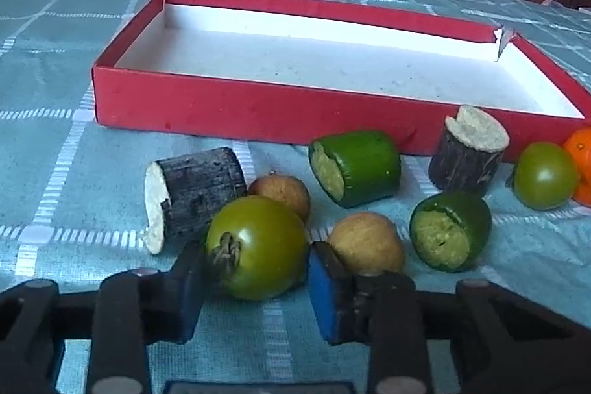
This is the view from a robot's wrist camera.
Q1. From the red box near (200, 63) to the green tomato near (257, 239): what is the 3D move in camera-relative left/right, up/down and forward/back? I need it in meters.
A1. Right: 0.041m, then down: 0.080m, then back: 0.197m.

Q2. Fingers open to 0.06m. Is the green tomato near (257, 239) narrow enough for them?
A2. Yep.

